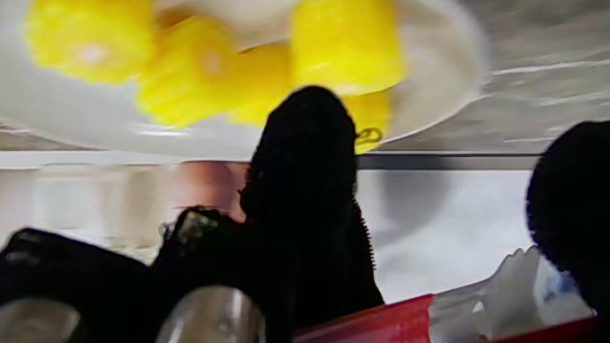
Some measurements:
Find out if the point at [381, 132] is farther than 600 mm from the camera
No.
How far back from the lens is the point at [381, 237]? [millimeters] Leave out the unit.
598
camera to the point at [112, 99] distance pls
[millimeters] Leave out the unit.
296
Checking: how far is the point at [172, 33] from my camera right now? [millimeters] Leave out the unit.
215
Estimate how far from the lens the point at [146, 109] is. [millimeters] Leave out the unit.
220
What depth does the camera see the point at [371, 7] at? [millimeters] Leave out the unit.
208
